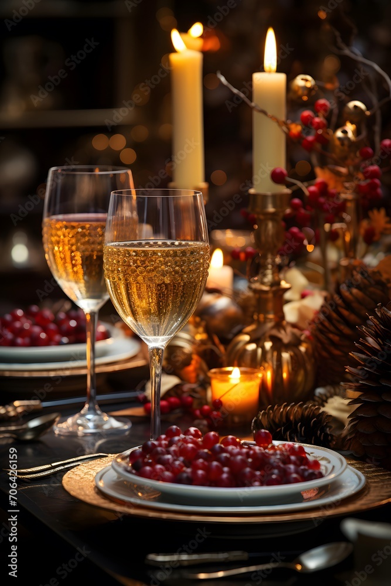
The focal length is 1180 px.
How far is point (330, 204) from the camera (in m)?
1.44
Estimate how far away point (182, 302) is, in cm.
117.5
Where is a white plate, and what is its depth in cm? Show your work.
Location: (165, 503)
Edges: (97, 486), (355, 493)
Size in pixels = sqrt((355 - 97)^2 + (493 - 486)^2) = 258 px
Actual size ≈ 22.0 cm
Distance = focal length * actual size / size in pixels = 1180 * 22.0 / 258 = 100.6 cm
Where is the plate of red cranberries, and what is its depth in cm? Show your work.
Location: (227, 467)
Edges: (111, 465), (343, 470)
Size in pixels = sqrt((343 - 111)^2 + (470 - 465)^2) = 232 px
Actual size ≈ 19.9 cm
Distance = focal length * actual size / size in pixels = 1180 * 19.9 / 232 = 101.2 cm
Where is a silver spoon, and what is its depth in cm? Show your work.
Location: (297, 565)
Edges: (184, 576), (351, 552)
Size in pixels = sqrt((351 - 184)^2 + (576 - 552)^2) = 169 px
Actual size ≈ 13.4 cm
Distance = focal length * actual size / size in pixels = 1180 * 13.4 / 169 = 93.6 cm
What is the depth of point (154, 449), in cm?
103.1
